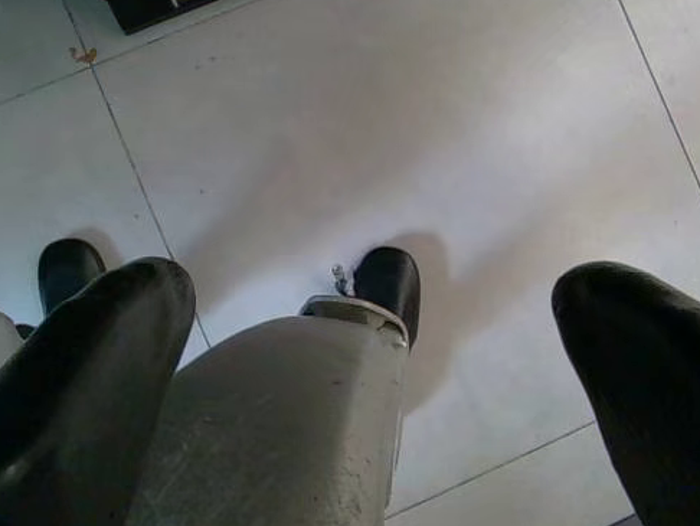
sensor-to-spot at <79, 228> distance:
606 mm
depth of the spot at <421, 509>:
648 mm
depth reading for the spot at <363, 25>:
615 mm
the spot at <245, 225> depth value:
619 mm
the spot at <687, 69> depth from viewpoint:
646 mm
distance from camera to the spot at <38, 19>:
588 mm
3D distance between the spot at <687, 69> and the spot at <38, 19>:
713 mm
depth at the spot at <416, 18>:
618 mm
